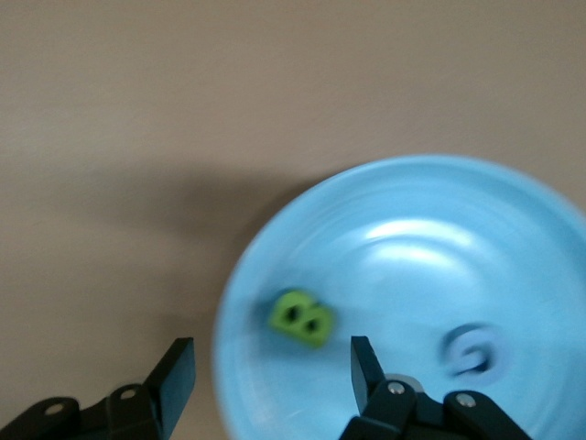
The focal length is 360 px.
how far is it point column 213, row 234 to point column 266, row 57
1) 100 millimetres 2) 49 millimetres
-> 1) 100 millimetres
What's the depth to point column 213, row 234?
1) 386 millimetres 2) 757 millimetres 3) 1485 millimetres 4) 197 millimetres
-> 4) 197 millimetres
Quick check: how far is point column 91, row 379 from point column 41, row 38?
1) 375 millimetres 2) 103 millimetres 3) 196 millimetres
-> 3) 196 millimetres
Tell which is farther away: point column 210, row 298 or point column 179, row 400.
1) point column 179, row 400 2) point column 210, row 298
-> 2) point column 210, row 298
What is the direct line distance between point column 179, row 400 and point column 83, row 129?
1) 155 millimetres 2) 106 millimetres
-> 1) 155 millimetres
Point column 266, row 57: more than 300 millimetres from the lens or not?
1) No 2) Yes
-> 1) No
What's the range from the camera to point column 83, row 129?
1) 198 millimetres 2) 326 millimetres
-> 1) 198 millimetres
